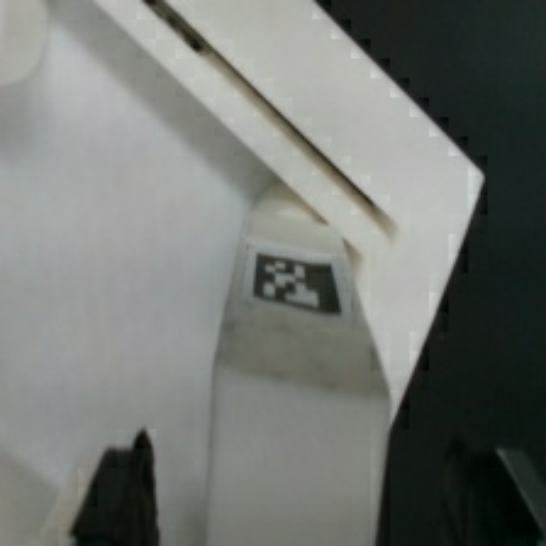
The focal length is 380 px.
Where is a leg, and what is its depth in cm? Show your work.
Location: (298, 366)
Edges: (215, 362), (378, 371)
Apparent size = √((378 − 215)² + (371 − 362)²) = 163 px
True size ≈ 2.9 cm
Distance from the camera = focal length × true size / apparent size = 380 × 2.9 / 163 = 6.8 cm
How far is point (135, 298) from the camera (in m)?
0.156
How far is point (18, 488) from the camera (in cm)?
17.1
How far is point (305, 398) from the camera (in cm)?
6.3
